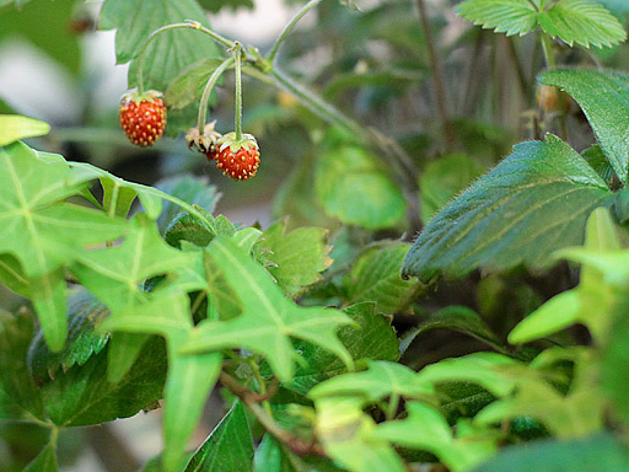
Camera distance of the dark green leaf at column 512, row 214?
18.6 cm

Which is nearer in depth, pixel column 14, row 326 or pixel column 477, row 236?
pixel column 477, row 236

distance pixel column 14, row 326 and the dark green leaf at column 512, row 214
13.7 cm

Give me the range from the camera to pixel column 390, row 293.
22.6 cm

Range to pixel column 455, row 171?
27.7 cm

how far away is pixel column 477, row 236 from pixel column 390, row 293
4.5 cm

